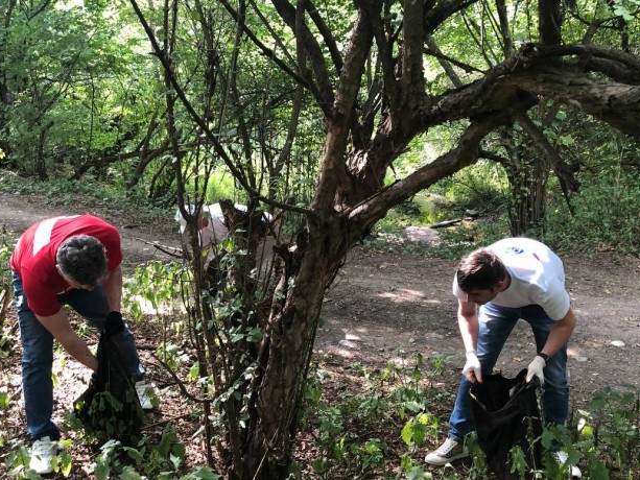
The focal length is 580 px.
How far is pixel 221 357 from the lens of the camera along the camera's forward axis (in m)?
2.38

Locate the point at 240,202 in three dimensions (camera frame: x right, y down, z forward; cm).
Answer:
(-42, -19, 300)

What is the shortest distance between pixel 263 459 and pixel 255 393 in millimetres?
272

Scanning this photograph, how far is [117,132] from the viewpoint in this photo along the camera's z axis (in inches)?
465

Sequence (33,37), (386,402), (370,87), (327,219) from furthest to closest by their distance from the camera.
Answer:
(33,37)
(386,402)
(370,87)
(327,219)

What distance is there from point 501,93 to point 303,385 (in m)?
1.39

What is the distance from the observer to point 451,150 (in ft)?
7.09

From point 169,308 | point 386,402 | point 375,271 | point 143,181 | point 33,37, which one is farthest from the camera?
point 143,181

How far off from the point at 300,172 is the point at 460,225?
821cm

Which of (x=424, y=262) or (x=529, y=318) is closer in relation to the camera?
(x=529, y=318)

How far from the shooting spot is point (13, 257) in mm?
3005

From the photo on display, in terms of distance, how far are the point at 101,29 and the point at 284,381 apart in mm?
9708

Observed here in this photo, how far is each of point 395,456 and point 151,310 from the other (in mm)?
2689

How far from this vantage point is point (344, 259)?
2.41m

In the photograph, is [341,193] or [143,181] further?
[143,181]

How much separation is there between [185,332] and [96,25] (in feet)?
26.3

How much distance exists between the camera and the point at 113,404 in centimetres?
266

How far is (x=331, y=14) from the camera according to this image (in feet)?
21.3

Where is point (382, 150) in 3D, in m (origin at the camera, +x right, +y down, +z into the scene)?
(0.25, -0.36, 2.32)

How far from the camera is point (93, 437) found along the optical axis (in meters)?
2.79

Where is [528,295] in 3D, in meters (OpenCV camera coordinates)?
(1.03, 0.28, 2.88)

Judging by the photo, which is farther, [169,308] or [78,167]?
[78,167]

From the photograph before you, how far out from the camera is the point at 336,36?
6.12 m
